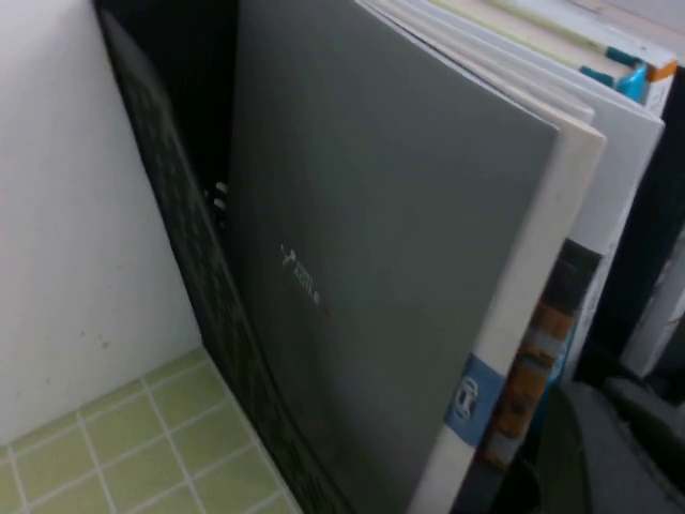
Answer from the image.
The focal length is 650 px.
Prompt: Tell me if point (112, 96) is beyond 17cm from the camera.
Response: yes

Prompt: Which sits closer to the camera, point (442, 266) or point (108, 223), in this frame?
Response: point (442, 266)

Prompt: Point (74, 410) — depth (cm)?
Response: 50.5cm

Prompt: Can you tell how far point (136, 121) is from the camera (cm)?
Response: 38.0cm

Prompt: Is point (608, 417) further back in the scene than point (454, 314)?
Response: no

